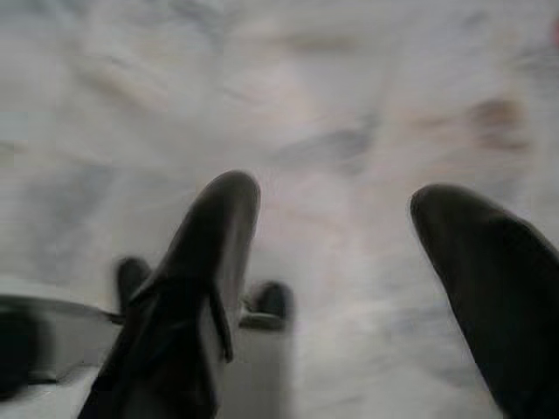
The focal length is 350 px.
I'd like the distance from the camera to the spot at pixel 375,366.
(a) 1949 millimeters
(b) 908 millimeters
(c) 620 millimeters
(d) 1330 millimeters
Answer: (c) 620 millimeters
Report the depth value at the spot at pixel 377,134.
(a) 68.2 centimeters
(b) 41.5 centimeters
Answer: (a) 68.2 centimeters
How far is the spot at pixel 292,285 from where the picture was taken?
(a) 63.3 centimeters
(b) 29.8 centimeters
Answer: (a) 63.3 centimeters
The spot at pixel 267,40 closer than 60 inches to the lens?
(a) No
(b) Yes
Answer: (b) Yes
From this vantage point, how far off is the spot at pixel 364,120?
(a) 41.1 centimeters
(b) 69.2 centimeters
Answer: (b) 69.2 centimeters
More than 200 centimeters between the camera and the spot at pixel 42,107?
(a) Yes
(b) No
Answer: (b) No
